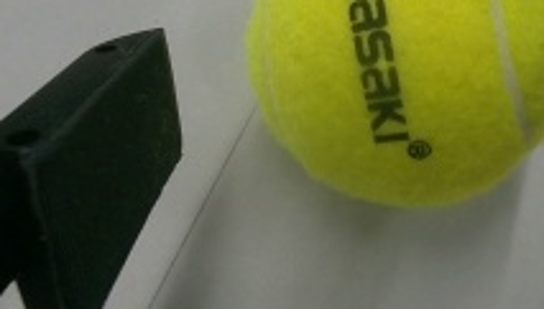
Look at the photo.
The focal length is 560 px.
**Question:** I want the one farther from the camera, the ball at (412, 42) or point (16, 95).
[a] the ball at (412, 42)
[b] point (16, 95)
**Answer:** b

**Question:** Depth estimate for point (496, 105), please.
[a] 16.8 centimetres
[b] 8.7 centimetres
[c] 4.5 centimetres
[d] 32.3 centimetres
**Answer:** b

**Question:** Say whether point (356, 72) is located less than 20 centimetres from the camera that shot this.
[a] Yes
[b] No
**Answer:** a

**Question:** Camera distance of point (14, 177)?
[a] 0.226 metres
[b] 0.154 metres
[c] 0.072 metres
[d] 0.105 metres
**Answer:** c

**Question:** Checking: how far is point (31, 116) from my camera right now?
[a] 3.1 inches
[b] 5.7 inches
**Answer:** a

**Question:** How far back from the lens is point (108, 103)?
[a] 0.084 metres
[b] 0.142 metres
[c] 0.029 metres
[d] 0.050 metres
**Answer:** a

